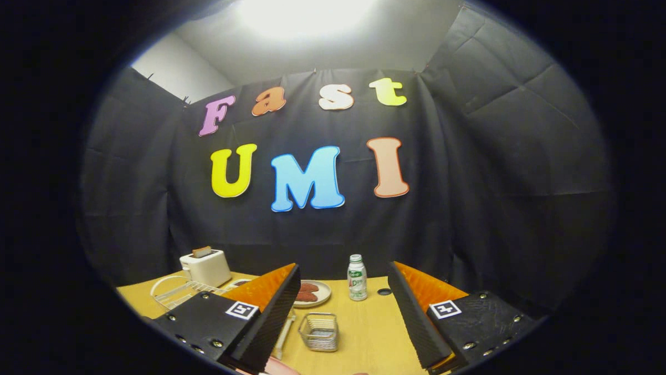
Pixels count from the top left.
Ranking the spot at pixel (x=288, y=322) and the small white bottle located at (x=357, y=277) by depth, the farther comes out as the small white bottle located at (x=357, y=277).
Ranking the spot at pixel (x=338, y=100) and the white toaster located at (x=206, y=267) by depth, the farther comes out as the spot at pixel (x=338, y=100).
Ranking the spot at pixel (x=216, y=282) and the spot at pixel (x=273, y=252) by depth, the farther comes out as the spot at pixel (x=273, y=252).
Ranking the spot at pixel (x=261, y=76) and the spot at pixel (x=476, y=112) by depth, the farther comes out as the spot at pixel (x=261, y=76).
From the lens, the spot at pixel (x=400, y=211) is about 0.71 m away.
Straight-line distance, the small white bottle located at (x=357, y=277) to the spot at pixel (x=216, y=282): 0.57 m.
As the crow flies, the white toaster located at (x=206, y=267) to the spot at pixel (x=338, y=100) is 1.06 m.
